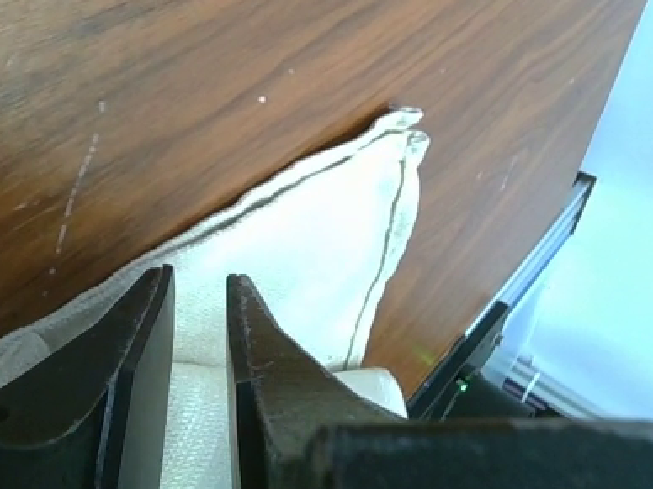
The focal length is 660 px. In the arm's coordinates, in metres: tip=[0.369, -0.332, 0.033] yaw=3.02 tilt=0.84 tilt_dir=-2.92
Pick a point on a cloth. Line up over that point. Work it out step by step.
Cloth: at (318, 234)
Spot straight below the gripper: (144, 244)
Error right in the picture ≈ 0.071 m
Error up in the picture ≈ -0.036 m
Picture right, in the arm's axes = (cos(yaw), sin(yaw)) = (cos(3.02), sin(3.02)) = (-0.993, 0.121)
Picture up, in the arm's axes = (-sin(yaw), cos(yaw)) = (-0.121, -0.993)
Move = error right · picture right + error up · picture up = 0.071 · (-0.993, 0.121) + (-0.036) · (-0.121, -0.993) = (-0.066, 0.044) m
New position = tip + move = (0.369, -0.332) + (-0.066, 0.044) = (0.303, -0.288) m
Distance to move = √((-0.066)² + 0.044²) = 0.079 m
Lined up before the move (within 0.02 m)? 0.079 ≥ 0.02, so no
